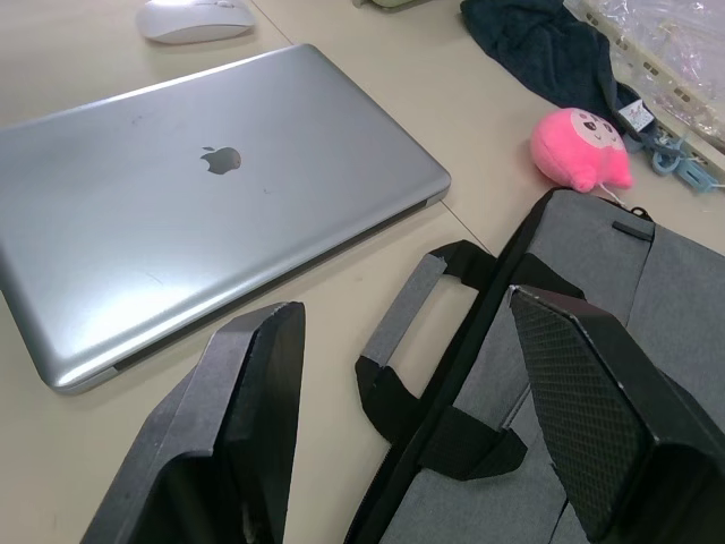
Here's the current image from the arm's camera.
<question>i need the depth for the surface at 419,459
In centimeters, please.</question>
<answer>23.4</answer>
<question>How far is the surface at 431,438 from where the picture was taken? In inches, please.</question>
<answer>9.5</answer>
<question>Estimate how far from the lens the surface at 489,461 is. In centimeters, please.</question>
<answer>23.8</answer>
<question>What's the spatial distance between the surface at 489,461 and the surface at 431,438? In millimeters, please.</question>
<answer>33</answer>
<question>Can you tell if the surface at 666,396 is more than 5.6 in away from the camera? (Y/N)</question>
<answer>N.</answer>
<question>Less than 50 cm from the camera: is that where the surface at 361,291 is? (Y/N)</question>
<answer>Y.</answer>
